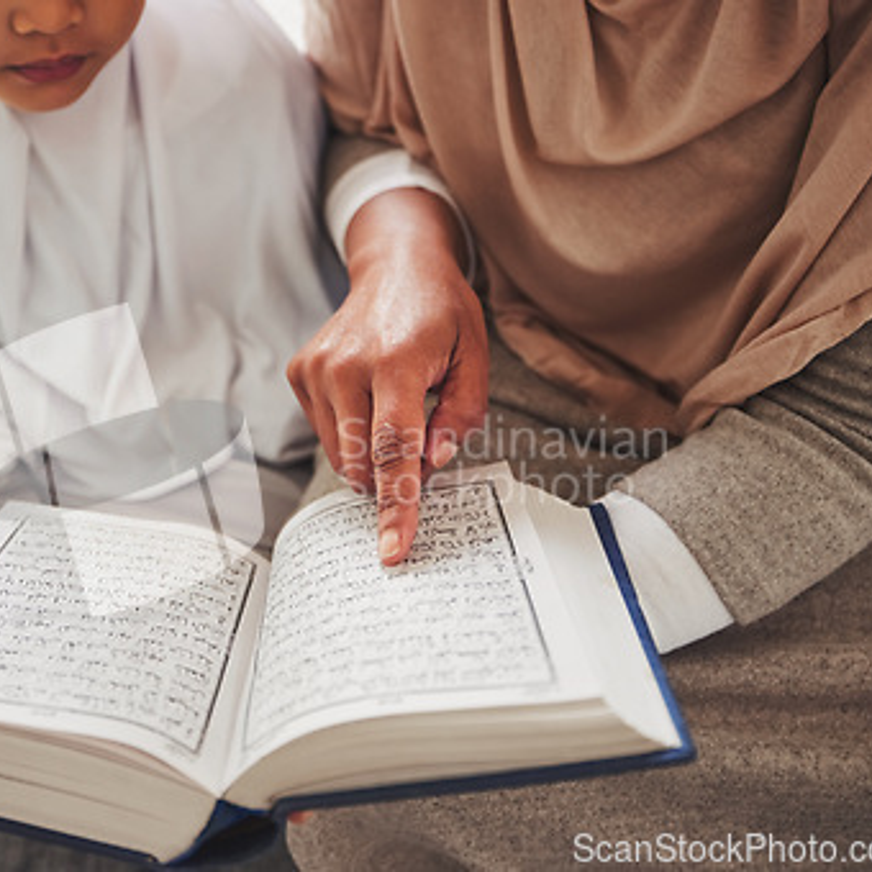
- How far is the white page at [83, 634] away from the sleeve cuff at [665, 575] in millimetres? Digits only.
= 235
